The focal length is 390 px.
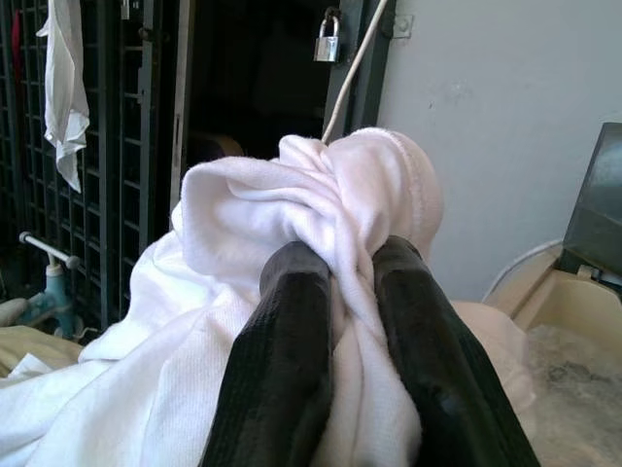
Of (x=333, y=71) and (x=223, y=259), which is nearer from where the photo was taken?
(x=223, y=259)

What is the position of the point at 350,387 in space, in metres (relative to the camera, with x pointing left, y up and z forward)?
(-0.006, -0.025, 0.062)

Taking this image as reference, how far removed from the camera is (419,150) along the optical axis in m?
0.11

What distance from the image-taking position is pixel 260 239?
0.10 m

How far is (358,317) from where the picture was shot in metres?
0.07

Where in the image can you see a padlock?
[328,39]

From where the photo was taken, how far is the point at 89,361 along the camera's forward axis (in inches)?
5.45

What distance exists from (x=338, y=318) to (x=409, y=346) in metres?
0.01

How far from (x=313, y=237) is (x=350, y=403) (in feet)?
0.10

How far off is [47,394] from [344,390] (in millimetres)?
118

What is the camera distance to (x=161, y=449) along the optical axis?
0.07m

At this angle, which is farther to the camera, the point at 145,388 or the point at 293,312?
the point at 145,388

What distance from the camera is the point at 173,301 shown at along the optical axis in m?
0.12

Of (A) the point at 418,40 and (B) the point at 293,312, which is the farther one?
(A) the point at 418,40

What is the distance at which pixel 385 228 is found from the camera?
3.40 inches

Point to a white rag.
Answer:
(66, 89)

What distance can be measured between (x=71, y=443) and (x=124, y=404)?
0.01 meters

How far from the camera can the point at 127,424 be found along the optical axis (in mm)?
88

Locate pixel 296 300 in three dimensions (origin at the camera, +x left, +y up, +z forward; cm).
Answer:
(0.2, -1.2, 6.5)
